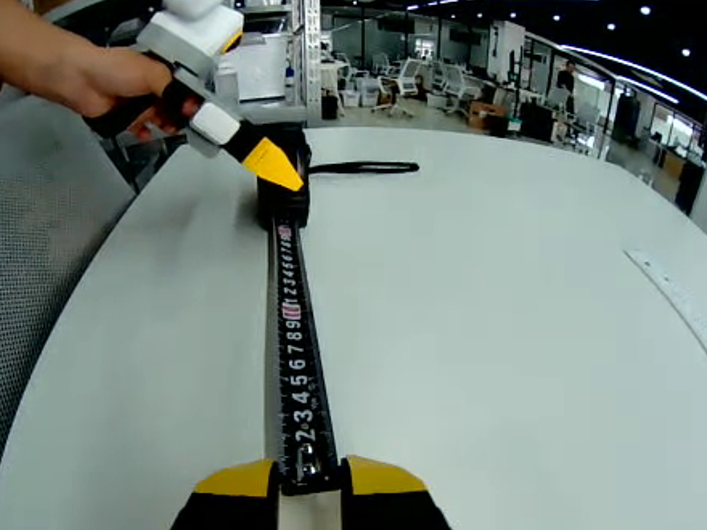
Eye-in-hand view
Input: Compare the black tape measure case @ column 280, row 198 with the dark numbered blade @ column 298, row 355: which one is closer to the camera? Reply in plain English.
Output: The dark numbered blade is in front.
Input: Tell me the distance between the camera and pixel column 47, row 122. Reply in plain English.
Output: Estimated at 227 millimeters.
Input: Report the depth value at pixel column 564, row 379. Reply in plain English.
Output: It's 177 millimeters away.
Input: Can you tell how far pixel column 381, row 71 is from the camera? Reply in plain English.
Output: Roughly 5099 millimeters from the viewpoint.
Input: please estimate depth for pixel column 473, row 391
Reply in plain English.
Output: Approximately 170 millimeters.
Input: Do you think pixel column 156, row 452 or pixel column 576, row 384 is closer to the camera? Reply in plain English.
Output: Pixel column 156, row 452 is closer to the camera.
Input: Checking: how far is pixel column 320, row 397 from my camera right now? Reply in plain English.
Output: Roughly 141 millimeters from the viewpoint.
